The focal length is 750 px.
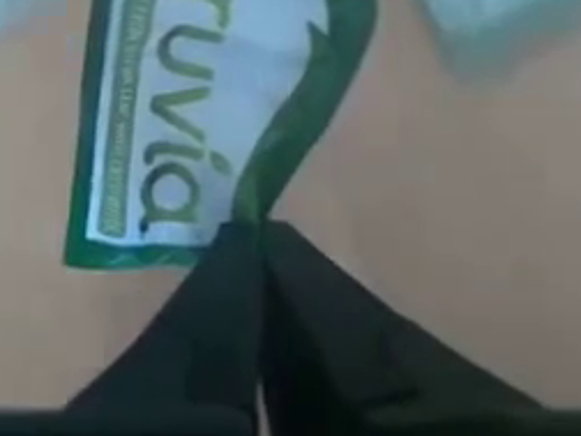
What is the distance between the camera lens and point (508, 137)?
0.14 m

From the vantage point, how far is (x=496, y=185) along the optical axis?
0.14 meters

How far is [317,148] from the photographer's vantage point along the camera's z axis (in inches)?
5.58

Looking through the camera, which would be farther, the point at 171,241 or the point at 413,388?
the point at 171,241

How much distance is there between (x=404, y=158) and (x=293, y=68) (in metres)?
0.04

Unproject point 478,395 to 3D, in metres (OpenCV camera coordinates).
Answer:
(0.015, 0.014, 0.066)

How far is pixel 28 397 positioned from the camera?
0.443 feet

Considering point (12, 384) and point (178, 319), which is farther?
point (12, 384)

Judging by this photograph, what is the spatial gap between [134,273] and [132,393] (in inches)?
3.09

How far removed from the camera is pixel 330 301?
0.271ft

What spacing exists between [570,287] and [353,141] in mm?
45

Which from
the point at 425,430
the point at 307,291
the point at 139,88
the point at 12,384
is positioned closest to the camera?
the point at 425,430

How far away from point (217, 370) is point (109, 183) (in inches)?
2.00

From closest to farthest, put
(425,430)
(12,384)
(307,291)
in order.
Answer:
1. (425,430)
2. (307,291)
3. (12,384)

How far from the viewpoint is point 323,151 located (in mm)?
142

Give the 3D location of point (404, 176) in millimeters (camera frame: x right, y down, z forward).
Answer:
(20, -8, 142)

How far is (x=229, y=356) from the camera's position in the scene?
0.227ft

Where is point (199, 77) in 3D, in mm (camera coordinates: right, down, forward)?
(-14, -21, 110)

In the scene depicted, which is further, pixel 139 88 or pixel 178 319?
pixel 139 88

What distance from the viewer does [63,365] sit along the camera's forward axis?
0.14 m

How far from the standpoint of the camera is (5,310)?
0.14 meters

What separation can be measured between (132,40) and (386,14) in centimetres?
5.8
